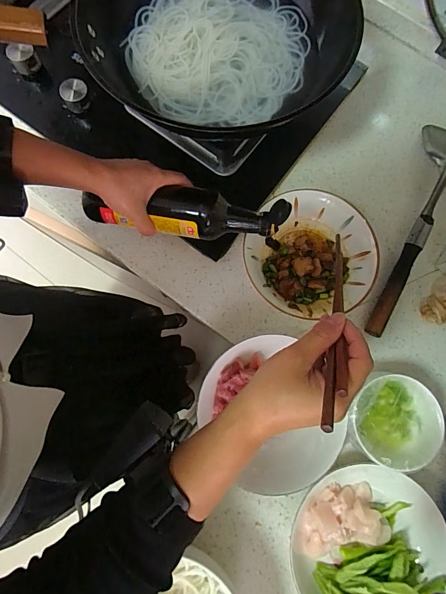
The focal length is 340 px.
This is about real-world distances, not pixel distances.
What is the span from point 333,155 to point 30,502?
580 mm

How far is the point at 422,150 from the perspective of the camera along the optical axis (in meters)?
0.515

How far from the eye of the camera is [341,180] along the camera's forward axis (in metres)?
0.512

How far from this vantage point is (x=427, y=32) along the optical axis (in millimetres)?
515

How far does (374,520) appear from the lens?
0.417m

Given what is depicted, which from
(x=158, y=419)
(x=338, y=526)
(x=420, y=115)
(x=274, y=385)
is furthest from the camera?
(x=420, y=115)

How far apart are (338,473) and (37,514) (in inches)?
13.23

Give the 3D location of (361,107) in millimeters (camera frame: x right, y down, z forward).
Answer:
(227, -311, 531)

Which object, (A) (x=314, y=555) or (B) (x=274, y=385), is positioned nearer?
(B) (x=274, y=385)

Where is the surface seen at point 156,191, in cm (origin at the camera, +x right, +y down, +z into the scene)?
(-8.3, -13.3, 42.2)

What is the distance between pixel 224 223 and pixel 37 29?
11.27 inches

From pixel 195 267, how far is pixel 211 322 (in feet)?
0.269

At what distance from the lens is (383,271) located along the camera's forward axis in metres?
0.488

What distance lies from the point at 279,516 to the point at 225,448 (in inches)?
9.83

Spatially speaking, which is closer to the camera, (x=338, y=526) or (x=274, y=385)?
(x=274, y=385)

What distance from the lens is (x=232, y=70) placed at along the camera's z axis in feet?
1.432

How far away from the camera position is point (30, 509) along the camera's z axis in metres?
0.369

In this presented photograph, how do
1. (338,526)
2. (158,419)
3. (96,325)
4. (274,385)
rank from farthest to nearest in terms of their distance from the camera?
(96,325)
(338,526)
(158,419)
(274,385)

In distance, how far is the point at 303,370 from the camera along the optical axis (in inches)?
10.15

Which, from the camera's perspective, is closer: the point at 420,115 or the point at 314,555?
the point at 314,555

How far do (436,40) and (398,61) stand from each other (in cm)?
6.0

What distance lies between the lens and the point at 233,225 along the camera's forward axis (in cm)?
42.8

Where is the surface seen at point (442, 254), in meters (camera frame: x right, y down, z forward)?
(0.325, -0.065, 0.489)
